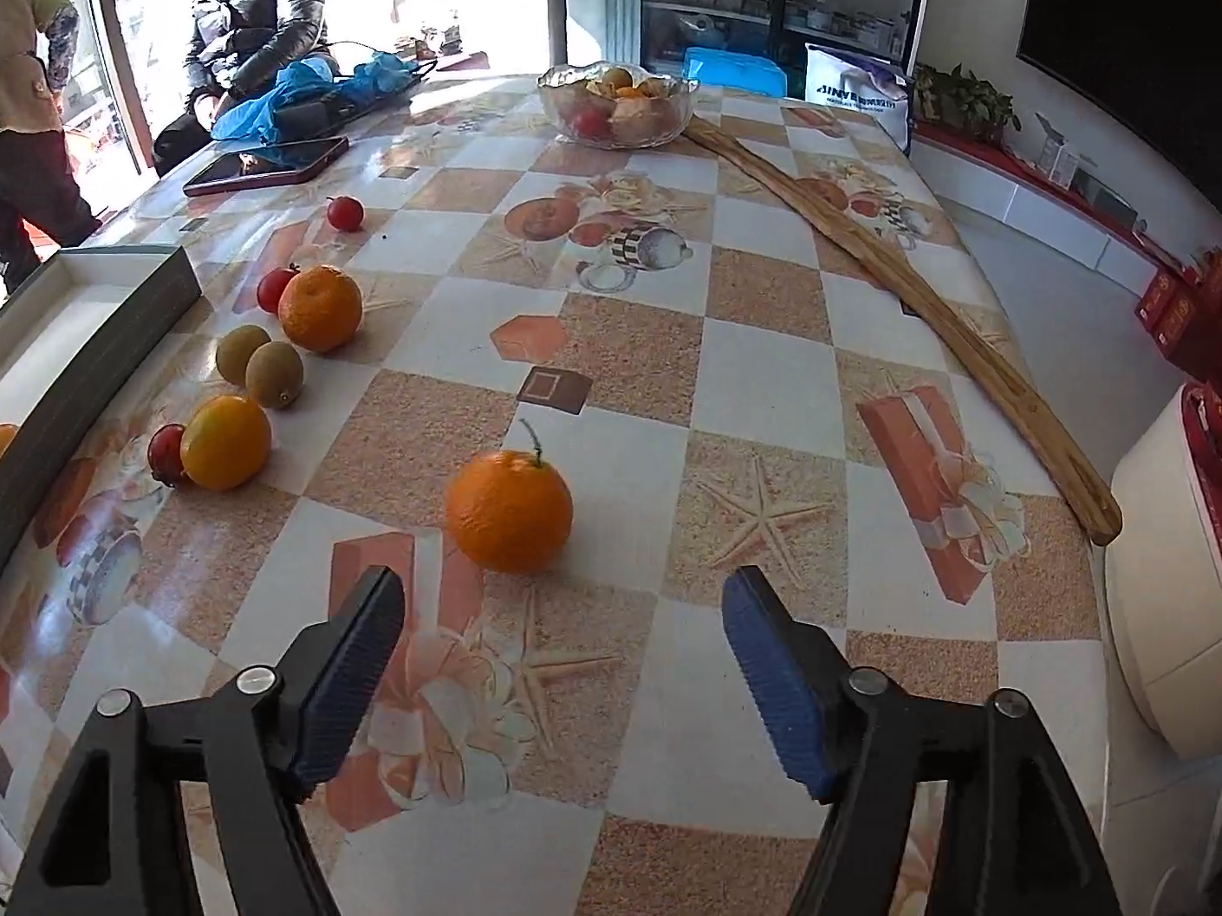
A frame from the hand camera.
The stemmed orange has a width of 3.4 centimetres.
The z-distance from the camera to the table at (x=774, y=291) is 24.2 centimetres.
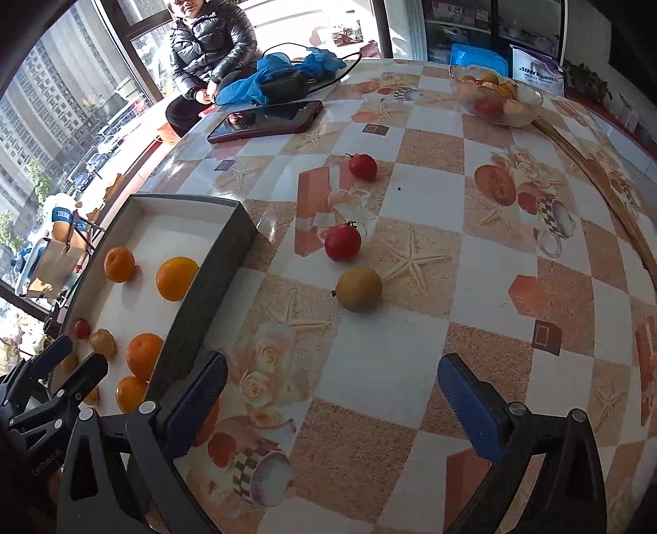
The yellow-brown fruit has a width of 2.6 centimetres.
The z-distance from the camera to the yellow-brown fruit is 13.5 centimetres.
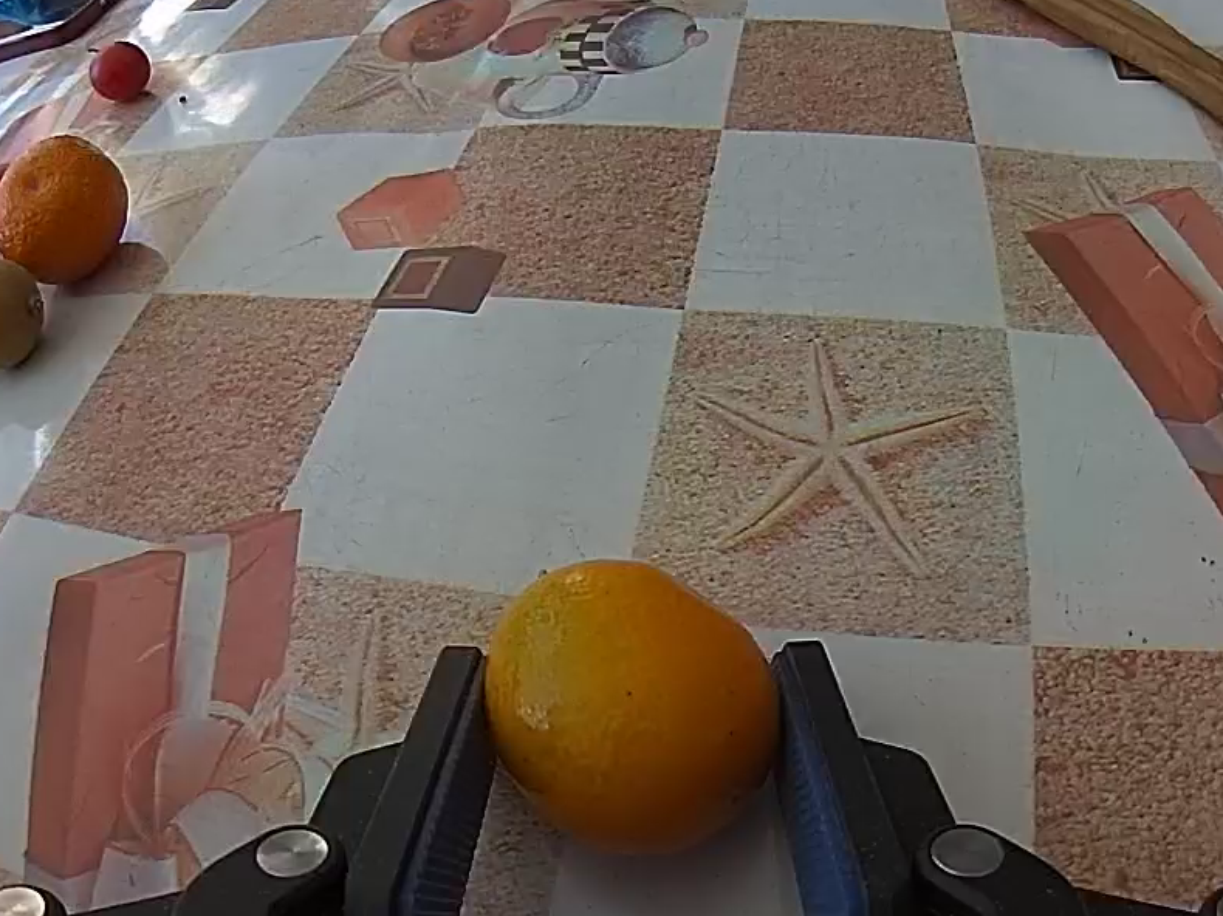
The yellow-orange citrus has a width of 3.3 centimetres.
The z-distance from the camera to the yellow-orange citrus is 10.0 centimetres.
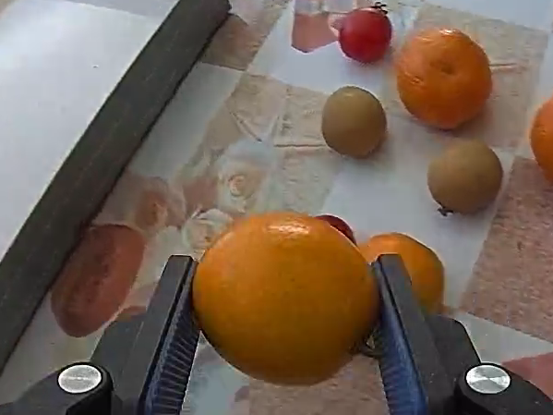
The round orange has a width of 3.4 centimetres.
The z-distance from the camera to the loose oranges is 20.2 centimetres.
